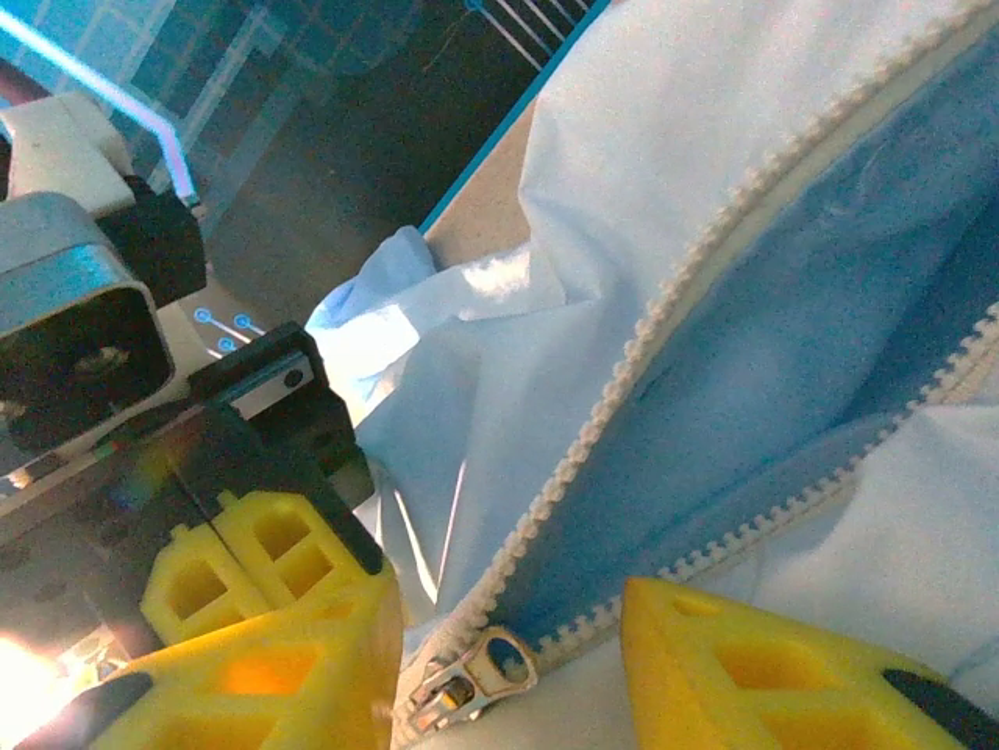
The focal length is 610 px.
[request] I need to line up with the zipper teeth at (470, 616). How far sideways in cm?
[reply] Left: 0.7 cm
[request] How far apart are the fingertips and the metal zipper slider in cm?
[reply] Around 1.7 cm
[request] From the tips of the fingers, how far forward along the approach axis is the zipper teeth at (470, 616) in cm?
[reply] Around 0.7 cm
